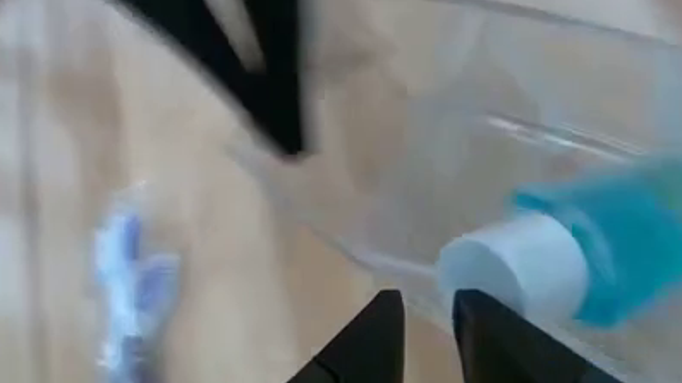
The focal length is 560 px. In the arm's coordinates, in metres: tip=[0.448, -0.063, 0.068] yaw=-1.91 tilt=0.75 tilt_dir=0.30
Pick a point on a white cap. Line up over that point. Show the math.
White cap: at (517, 270)
Where the gripper would land: (532, 322)
Offset right in the picture ~ 0.017 m, ignoring height (the point only appears left of the landing spot because of the viewpoint)
Offset up in the picture ~ 0.007 m
Picture right, in the arm's axes = (cos(yaw), sin(yaw)) = (cos(-1.91), sin(-1.91)) = (-0.333, -0.943)
Picture up, in the arm's axes = (-sin(yaw), cos(yaw)) = (0.943, -0.333)
Move = offset right * picture right + offset up * picture up = 0.017 * (-0.333, -0.943) + 0.007 * (0.943, -0.333) = (0.001, -0.018) m
New position = tip + move = (0.448, -0.063) + (0.001, -0.018) = (0.449, -0.081) m
Length of the move = sqrt(0.001**2 + (-0.018)**2) = 0.018 m
Already lined up (within 0.02 m)? 0.018 < 0.02, so yes
